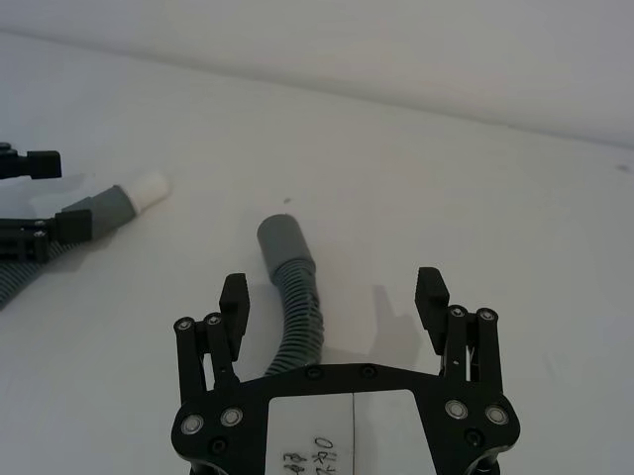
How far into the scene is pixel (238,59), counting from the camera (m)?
About 0.387 metres.

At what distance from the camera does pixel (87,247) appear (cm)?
About 24.3 centimetres.

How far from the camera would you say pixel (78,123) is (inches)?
About 12.8 inches.

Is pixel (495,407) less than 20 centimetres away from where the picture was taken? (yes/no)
Yes.

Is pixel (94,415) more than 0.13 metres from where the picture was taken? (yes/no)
Yes.

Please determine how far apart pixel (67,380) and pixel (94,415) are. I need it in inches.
About 1.0 inches.

